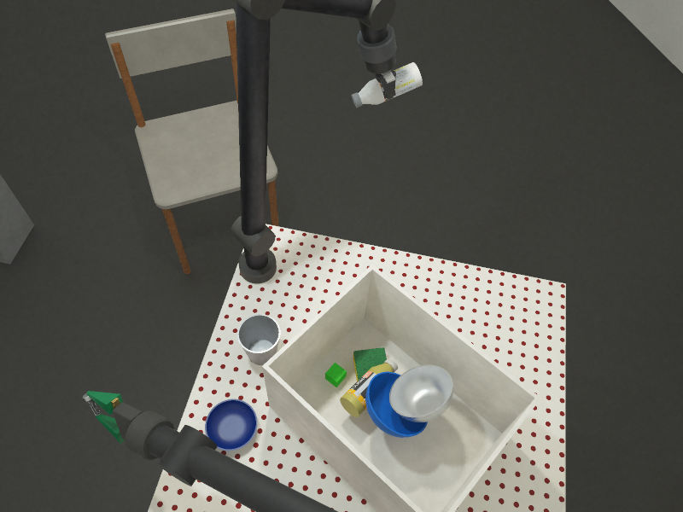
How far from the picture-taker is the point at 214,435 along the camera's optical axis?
1.196 meters

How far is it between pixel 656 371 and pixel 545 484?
1325mm

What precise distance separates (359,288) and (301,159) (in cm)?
165.4

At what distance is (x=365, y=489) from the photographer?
3.578 ft

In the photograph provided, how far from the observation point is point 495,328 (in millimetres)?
1366

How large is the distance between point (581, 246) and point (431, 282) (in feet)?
4.578

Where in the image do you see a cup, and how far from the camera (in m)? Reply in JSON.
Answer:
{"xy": [259, 338], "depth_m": 1.313}

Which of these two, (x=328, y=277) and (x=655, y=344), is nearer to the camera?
(x=328, y=277)

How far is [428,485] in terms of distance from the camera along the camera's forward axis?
1.167 meters

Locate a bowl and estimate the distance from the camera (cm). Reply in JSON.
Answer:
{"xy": [422, 393], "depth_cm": 118.4}

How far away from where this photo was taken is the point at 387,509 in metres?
1.068

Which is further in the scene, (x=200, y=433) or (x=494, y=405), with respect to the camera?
(x=494, y=405)

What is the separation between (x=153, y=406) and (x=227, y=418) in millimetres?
989

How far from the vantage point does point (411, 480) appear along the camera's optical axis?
1.171 meters

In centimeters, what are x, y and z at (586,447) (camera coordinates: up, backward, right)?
(-67.4, -207.8, 86.4)

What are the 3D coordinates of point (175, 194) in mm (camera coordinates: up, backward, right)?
(209, -2025, -569)

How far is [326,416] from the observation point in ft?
4.046

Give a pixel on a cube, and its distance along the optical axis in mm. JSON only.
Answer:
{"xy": [335, 375], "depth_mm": 1250}

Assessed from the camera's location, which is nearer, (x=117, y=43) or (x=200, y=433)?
(x=200, y=433)

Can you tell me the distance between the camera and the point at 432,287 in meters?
1.418
